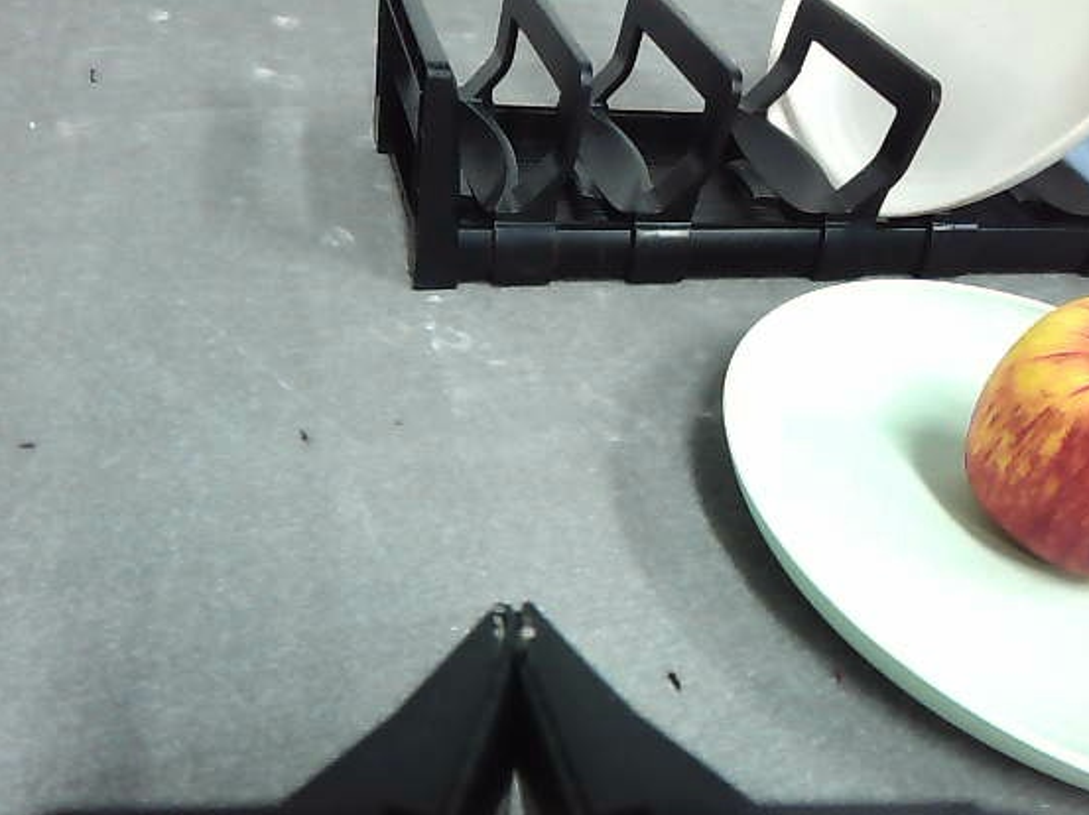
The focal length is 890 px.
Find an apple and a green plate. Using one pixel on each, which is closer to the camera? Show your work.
Apple: pixel (1060, 434), depth ≈ 22.7 cm
Green plate: pixel (833, 455), depth ≈ 28.4 cm
Compare the depths: 22.7 < 28.4
Closer: apple
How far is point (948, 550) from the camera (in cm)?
26.1
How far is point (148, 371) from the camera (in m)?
0.28
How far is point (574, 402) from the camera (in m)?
0.29
